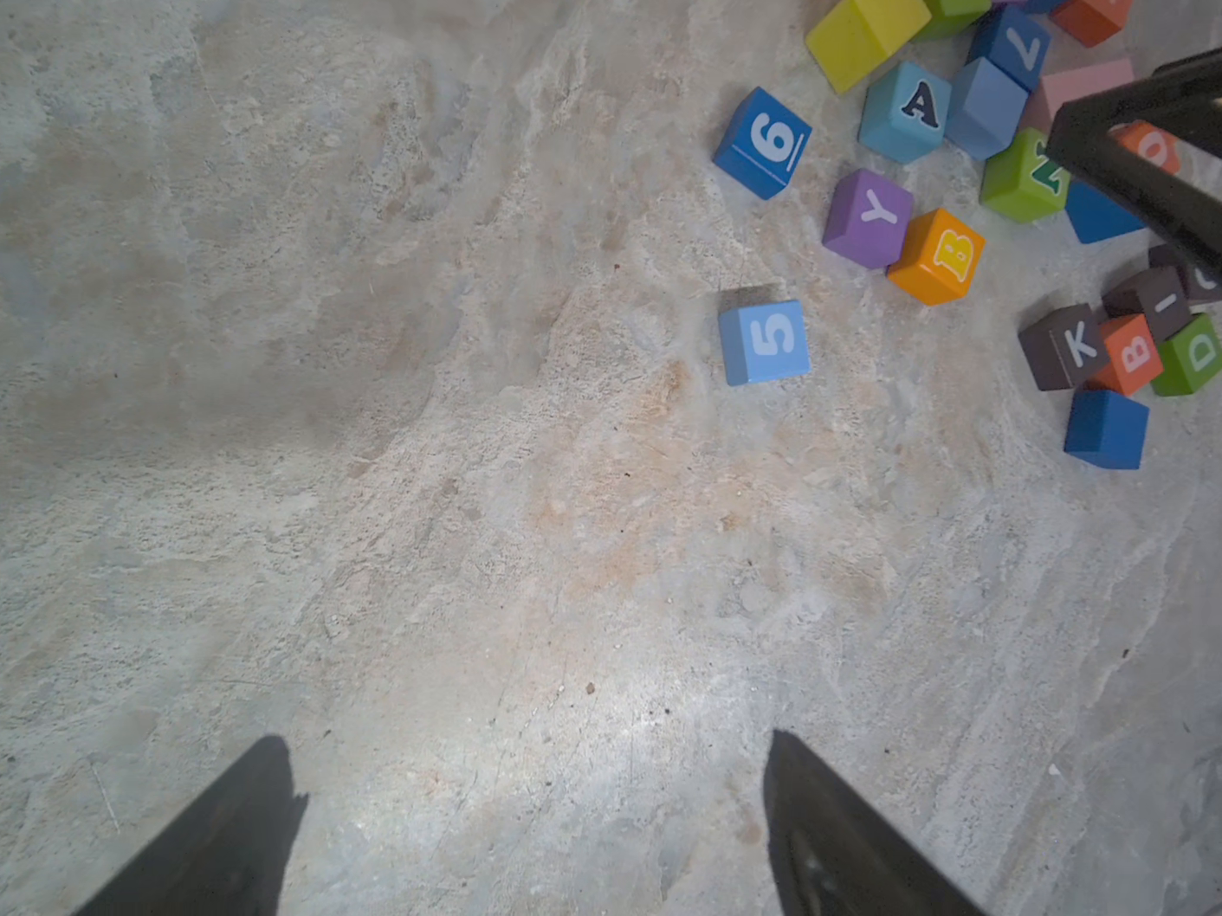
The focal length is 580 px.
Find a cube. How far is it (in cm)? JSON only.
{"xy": [761, 333], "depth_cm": 23.6}
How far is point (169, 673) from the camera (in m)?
0.194
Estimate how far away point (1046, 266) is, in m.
0.292
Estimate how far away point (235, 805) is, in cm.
7.6
